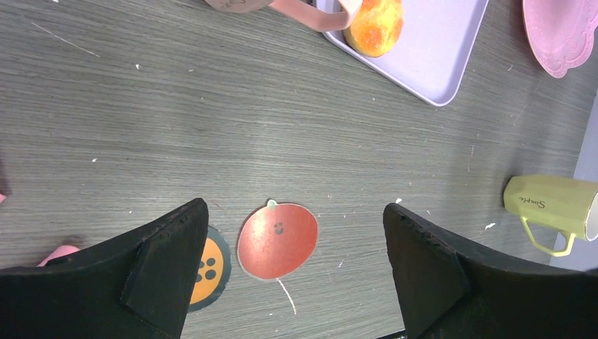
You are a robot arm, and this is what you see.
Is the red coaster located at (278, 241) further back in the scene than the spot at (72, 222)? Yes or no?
yes
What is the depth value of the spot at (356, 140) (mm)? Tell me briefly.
The spot at (356, 140) lies at roughly 326 mm from the camera.
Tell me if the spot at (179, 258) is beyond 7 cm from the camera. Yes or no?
yes
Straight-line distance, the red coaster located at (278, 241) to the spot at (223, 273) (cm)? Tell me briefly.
From the red coaster located at (278, 241) to the spot at (223, 273) it is 5.9 cm.
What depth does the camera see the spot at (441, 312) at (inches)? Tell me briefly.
The range from the camera to the spot at (441, 312) is 3.5 in.
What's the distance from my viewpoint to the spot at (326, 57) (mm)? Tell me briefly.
The spot at (326, 57) is at a depth of 290 mm.
